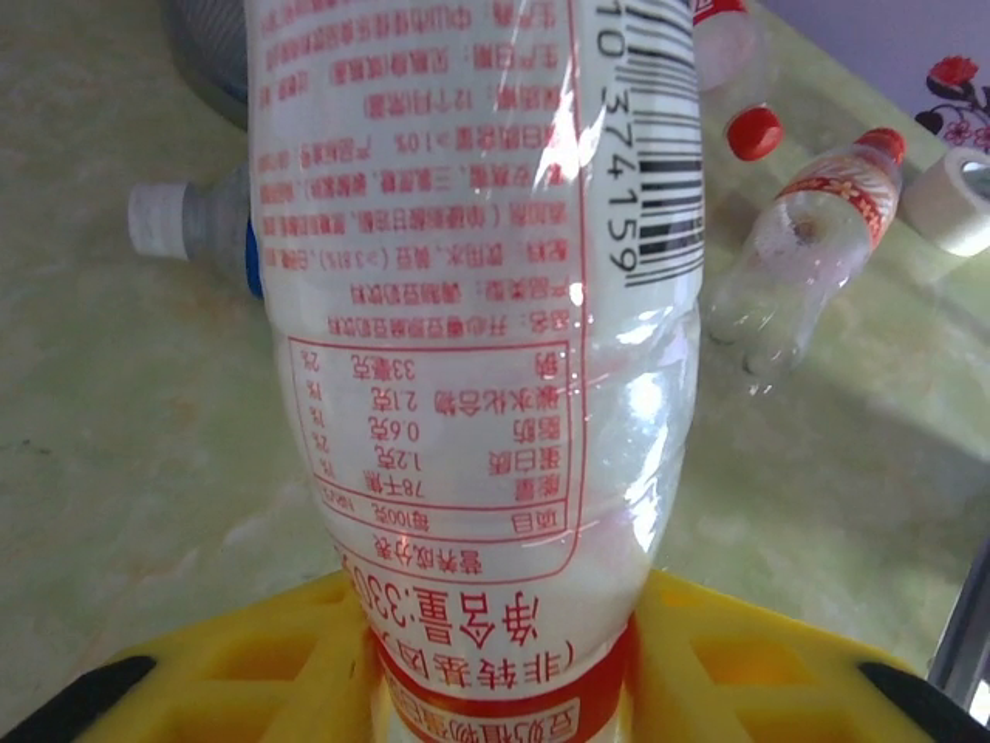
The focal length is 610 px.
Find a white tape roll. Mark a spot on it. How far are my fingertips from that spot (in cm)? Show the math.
Where the fingertips would meet: pixel (502, 561), depth ≈ 9.5 cm
White tape roll: pixel (947, 205), depth ≈ 40.4 cm
Forward = object depth - fingertip depth = 40.4 - 9.5 = 30.9 cm
Right of the fingertips ≈ 30.3 cm
Down from the fingertips ≈ -14.1 cm
Distance = √(forward² + right² + down²) = √(30.9² + 30.3² + (-14.1)²) = 45.5 cm
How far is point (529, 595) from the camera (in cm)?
6.0
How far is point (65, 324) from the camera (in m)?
0.255
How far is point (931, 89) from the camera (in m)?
0.515
